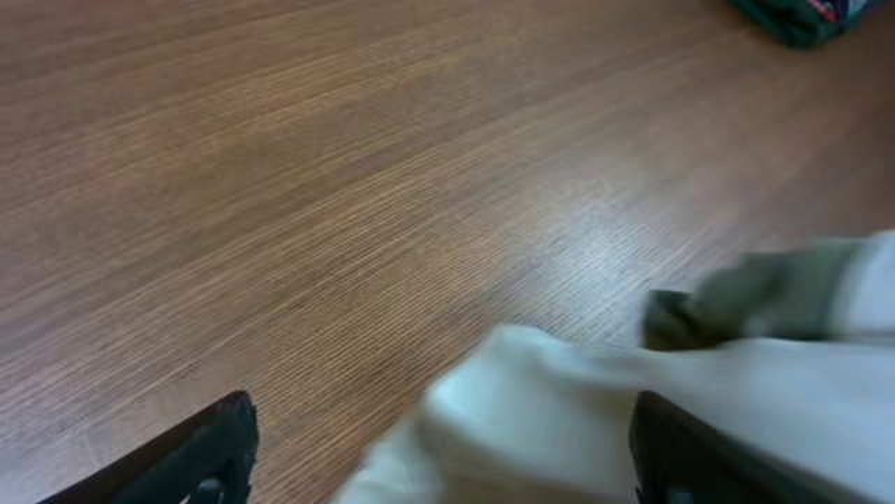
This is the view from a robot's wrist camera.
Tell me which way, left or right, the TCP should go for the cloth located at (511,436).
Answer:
Horizontally, the cloth located at (511,436) is offset from the gripper to the right.
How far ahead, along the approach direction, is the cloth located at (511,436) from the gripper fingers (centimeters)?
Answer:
Depth-wise, along the approach, the cloth located at (511,436) lies in front of the fingers by 8.6 cm.
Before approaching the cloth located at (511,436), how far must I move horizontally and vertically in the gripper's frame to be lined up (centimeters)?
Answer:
Aligning the claw with the cloth located at (511,436) in the tool frame takes 3.1 cm to the right and 10.2 cm down.
